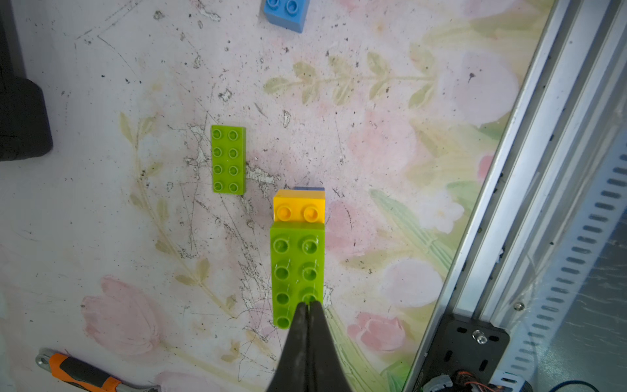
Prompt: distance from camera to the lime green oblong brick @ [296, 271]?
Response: 12.5 cm

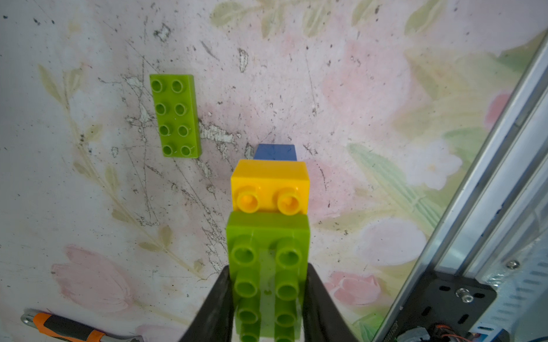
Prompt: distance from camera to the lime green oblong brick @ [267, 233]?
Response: 7.3 cm

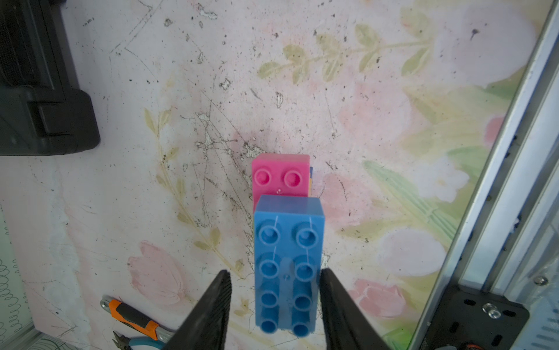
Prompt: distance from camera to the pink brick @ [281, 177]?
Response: 10.4 cm

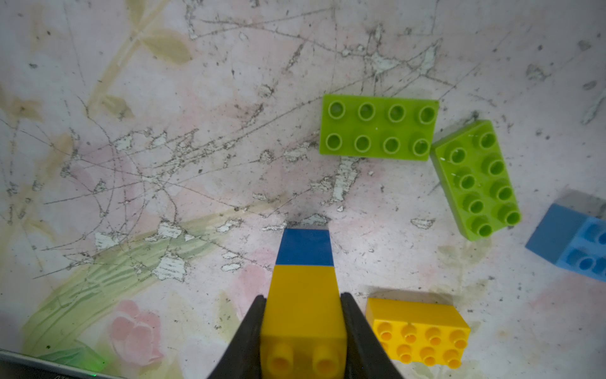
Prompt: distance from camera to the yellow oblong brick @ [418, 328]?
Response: 14.3 cm

